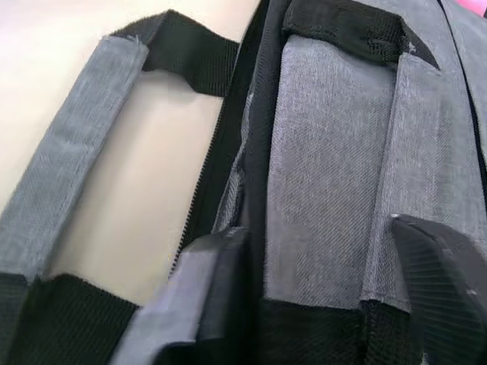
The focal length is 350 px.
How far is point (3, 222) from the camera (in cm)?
8.8
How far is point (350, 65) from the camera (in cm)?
12.6
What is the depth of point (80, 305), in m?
0.088
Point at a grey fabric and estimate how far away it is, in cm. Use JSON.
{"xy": [35, 215], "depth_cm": 9.1}
